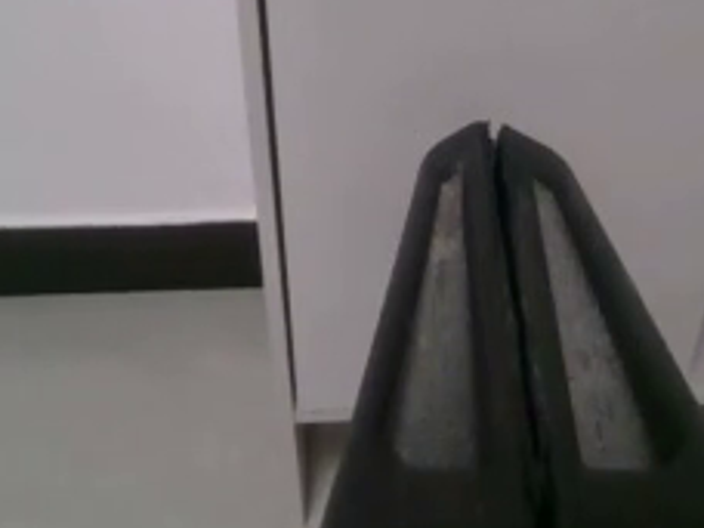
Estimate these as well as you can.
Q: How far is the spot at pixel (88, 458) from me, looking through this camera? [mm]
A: Approximately 770 mm.
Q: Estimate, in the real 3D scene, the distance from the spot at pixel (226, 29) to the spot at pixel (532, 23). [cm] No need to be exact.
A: Approximately 35 cm.
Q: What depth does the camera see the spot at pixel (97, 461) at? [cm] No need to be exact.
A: Approximately 77 cm.
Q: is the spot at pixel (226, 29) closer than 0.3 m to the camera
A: Nope.
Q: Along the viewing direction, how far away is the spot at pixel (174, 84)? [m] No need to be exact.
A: Approximately 0.76 m.
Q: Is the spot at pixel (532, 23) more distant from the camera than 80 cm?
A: Nope.
